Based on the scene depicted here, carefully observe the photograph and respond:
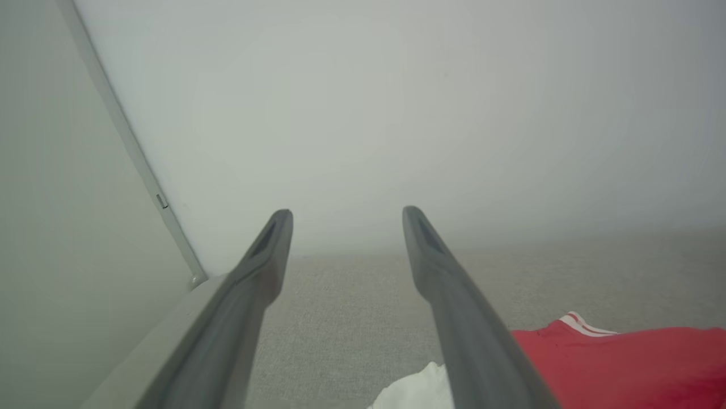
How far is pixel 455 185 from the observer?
54.9cm

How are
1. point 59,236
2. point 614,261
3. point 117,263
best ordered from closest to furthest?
point 614,261, point 59,236, point 117,263

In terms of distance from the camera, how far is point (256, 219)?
0.654 m

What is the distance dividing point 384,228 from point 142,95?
0.593 meters

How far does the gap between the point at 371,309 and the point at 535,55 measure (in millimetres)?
474

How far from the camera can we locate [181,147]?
608mm

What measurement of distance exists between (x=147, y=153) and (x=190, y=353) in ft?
2.443

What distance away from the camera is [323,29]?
47.7 cm

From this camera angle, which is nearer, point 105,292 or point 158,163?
point 105,292

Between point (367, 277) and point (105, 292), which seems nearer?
point (367, 277)

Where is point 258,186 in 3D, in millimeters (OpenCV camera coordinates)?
(-229, -22, 618)

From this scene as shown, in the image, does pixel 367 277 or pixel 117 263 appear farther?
pixel 117 263

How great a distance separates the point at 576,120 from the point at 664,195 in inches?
9.48

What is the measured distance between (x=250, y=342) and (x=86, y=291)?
2.106ft

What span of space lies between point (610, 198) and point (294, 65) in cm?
65.1

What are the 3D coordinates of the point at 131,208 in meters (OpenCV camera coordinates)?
(-0.495, 0.027, 0.584)

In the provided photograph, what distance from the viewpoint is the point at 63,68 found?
1.583 ft

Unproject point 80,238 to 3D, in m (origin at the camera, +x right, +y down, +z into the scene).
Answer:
(-0.513, 0.077, 0.483)

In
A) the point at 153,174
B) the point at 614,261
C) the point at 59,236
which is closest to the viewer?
the point at 614,261

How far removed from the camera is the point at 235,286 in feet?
0.232

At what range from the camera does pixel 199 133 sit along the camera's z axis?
588 millimetres

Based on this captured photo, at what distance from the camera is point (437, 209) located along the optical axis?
1.885 feet

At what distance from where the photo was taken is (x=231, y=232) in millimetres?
681
